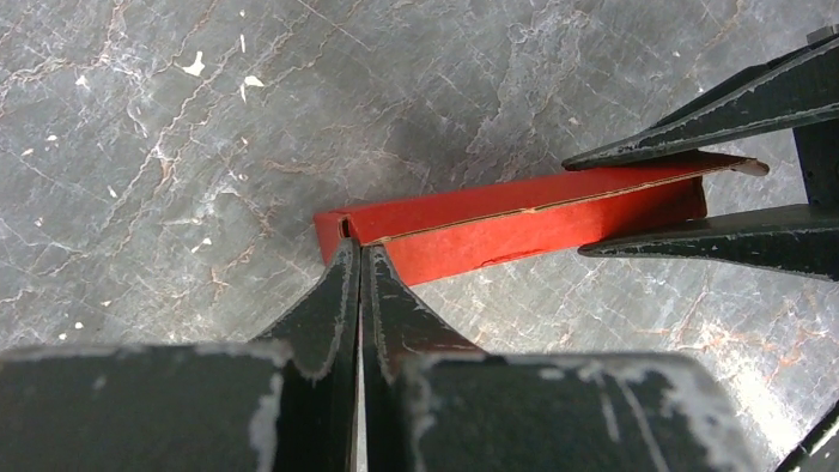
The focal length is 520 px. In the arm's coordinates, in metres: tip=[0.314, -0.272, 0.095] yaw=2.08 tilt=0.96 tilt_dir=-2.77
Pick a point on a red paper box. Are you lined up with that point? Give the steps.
Red paper box: pixel (450, 233)
Going straight down, the gripper lands at: (325, 239)
Offset right in the picture ≈ 0.029 m
Offset up in the picture ≈ 0.005 m
Picture right, in the arm's axes = (cos(yaw), sin(yaw)) = (cos(2.08), sin(2.08)) = (-0.487, 0.873)
Picture up, in the arm's axes = (-sin(yaw), cos(yaw)) = (-0.873, -0.487)
Move = offset right × picture right + offset up × picture up = 0.029 × (-0.487, 0.873) + 0.005 × (-0.873, -0.487) = (-0.018, 0.023) m
Target = tip + move = (0.314, -0.272) + (-0.018, 0.023) = (0.296, -0.249) m
Length of the move = √((-0.018)² + 0.023²) = 0.029 m
Lined up (within 0.02 m)? 0.029 ≥ 0.02, so no
